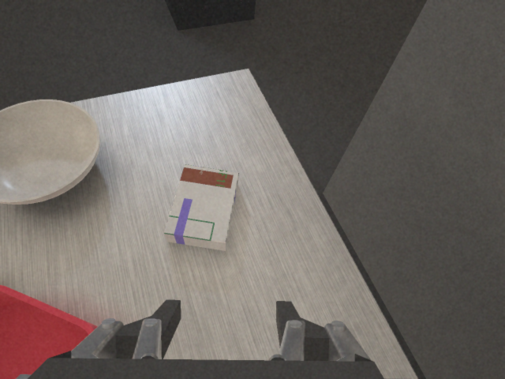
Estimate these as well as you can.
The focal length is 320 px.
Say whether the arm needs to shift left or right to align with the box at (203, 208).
It's left for the box at (203, 208).

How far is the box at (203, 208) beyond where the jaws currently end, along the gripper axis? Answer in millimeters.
247 millimeters more.

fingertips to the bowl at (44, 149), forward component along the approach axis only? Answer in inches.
The bowl at (44, 149): 12.1 inches.

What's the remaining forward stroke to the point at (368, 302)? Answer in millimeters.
221 millimeters from the fingertips.

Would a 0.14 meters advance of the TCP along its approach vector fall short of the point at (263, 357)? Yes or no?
Yes

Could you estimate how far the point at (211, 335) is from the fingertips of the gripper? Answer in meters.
Estimated at 0.227 meters.

